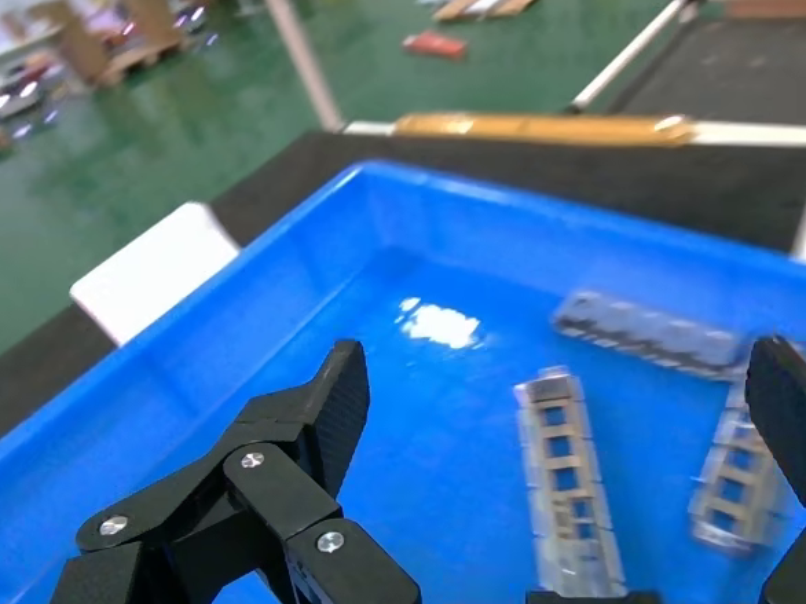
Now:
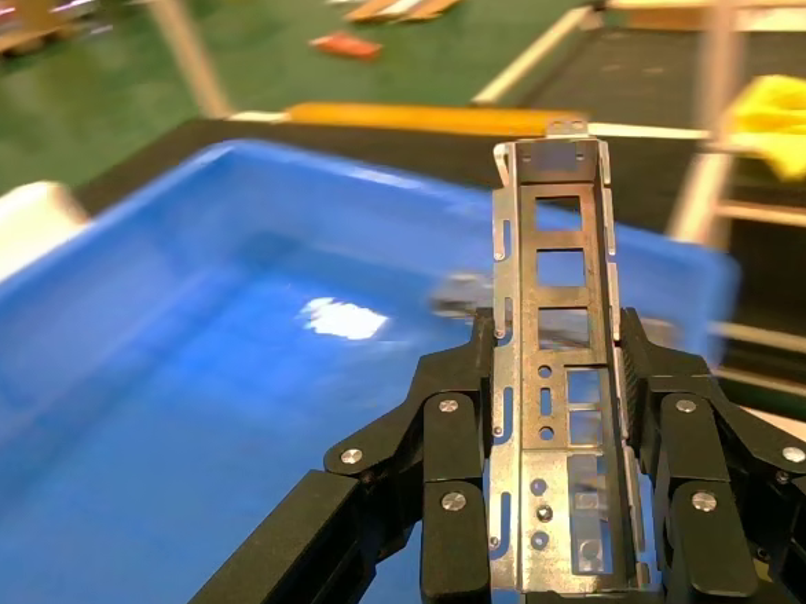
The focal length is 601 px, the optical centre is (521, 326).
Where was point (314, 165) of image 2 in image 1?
[442, 187]
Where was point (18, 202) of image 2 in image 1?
[181, 226]
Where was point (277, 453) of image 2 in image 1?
[417, 468]
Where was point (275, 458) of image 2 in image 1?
[416, 473]
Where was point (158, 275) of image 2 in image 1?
[301, 293]
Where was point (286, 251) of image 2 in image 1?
[413, 267]
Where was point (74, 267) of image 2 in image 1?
[235, 288]
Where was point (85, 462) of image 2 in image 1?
hidden
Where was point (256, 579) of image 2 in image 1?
on the gripper
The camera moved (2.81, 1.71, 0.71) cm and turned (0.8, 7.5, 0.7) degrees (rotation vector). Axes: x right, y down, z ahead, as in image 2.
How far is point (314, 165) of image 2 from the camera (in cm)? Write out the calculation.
Same point in image 1: (442, 187)
Lens distortion: small
Corrected for the turn = (442, 187) rotated by (-0.8, -7.5, -0.7) degrees = (359, 194)
Disparity in x = 359 − 314 = 45 px
Pixels from centre = 359 − 521 = -162 px
Depth = (focal length × move right − pixels from centre × move ahead) / disparity = (601 × 2.81 − (-162) × 0.71) / 45 = (1688.81 − (-115.02)) / 45 = 1803.83 / 45 = 40.1 cm
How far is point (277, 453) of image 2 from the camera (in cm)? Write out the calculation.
Same point in image 1: (417, 468)
Lens distortion: small
Corrected for the turn = (417, 468) rotated by (-0.8, -7.5, -0.7) degrees = (335, 483)
Disparity in x = 335 − 277 = 58 px
Pixels from centre = 335 − 521 = -186 px
Depth = (focal length × move right − pixels from centre × move ahead) / disparity = (601 × 2.81 − (-186) × 0.71) / 58 = (1688.81 − (-132.06)) / 58 = 1820.87 / 58 = 31.4 cm
